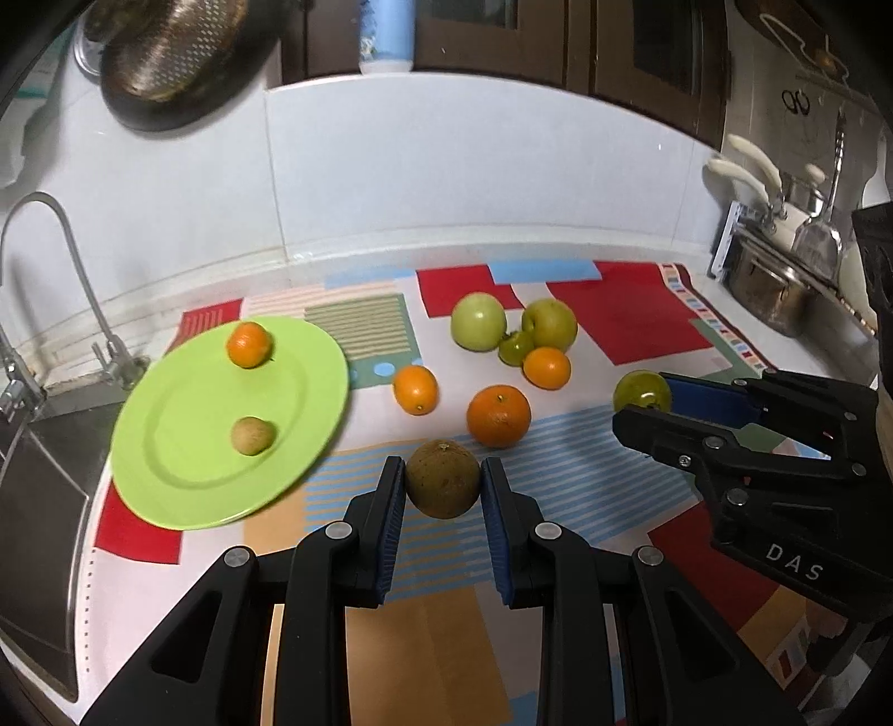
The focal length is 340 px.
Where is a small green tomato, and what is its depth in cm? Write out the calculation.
Pixel: (515, 347)
Edge pixels: (504, 363), (526, 332)
Size in pixels = sqrt((526 - 504)^2 + (363 - 332)^2) = 38 px
Real size: about 3.1 cm
Distance from the camera = focal length * real size / size in pixels = 340 * 3.1 / 38 = 27.7 cm
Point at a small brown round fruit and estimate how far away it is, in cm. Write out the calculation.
Pixel: (441, 485)
Edge pixels: (406, 479), (480, 479)
Size in pixels = 480 - 406 = 74 px
Real size: about 2.5 cm
Distance from the camera = focal length * real size / size in pixels = 340 * 2.5 / 74 = 11.5 cm
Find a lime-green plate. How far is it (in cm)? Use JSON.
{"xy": [185, 447], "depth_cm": 20.4}
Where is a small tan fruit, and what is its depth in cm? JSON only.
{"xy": [253, 436], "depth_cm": 19.4}
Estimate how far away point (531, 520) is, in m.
0.087
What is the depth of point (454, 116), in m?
0.287
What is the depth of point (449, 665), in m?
0.122
